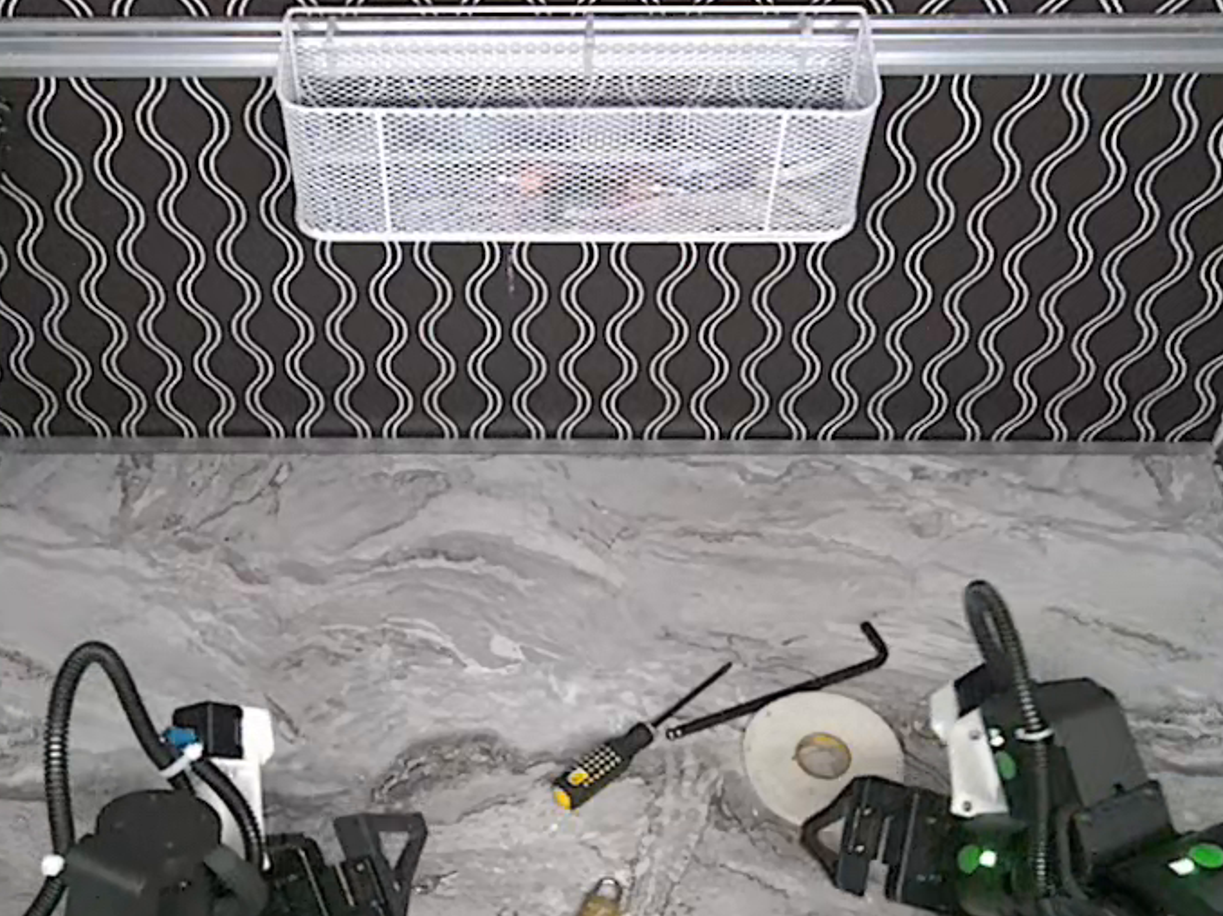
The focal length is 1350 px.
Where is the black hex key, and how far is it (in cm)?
(868, 632), 109.7 cm
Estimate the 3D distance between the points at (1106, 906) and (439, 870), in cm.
48.5
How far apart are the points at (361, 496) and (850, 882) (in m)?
0.60
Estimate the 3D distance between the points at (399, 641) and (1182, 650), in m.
0.63
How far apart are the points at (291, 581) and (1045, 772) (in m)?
0.67
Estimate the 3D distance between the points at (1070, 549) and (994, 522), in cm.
6.6
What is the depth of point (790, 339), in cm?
117.6
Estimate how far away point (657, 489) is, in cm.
120.2
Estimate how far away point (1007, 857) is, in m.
0.70
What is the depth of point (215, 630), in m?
1.10
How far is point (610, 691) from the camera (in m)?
1.06
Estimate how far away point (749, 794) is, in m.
1.00
